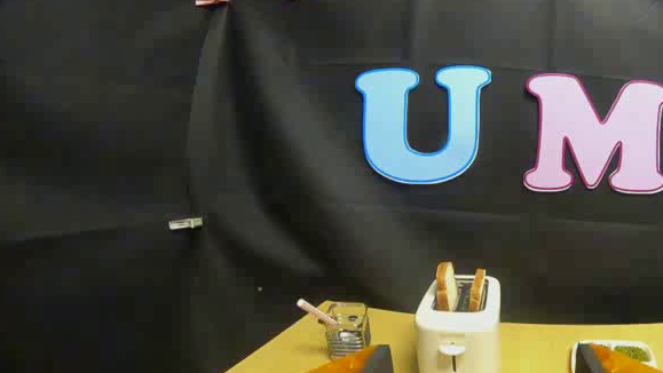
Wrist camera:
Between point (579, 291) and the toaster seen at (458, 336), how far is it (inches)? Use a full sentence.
Between the toaster seen at (458, 336) and point (579, 291), the distance is 18.5 in.

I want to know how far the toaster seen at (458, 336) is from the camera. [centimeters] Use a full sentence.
In camera coordinates, the toaster seen at (458, 336) has a depth of 44.8 cm.

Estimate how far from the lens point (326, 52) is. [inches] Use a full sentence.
The z-distance from the camera to point (326, 52) is 36.4 in.

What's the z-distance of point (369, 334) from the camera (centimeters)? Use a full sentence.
The range from the camera to point (369, 334) is 67.2 cm.

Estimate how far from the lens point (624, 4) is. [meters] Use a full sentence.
The depth of point (624, 4) is 0.616 m.

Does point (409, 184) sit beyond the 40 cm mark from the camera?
yep

